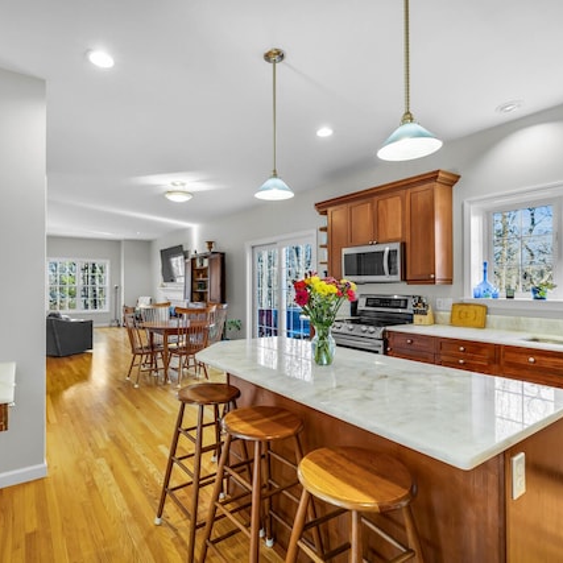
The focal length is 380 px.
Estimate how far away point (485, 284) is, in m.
3.374
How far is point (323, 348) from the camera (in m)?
1.900
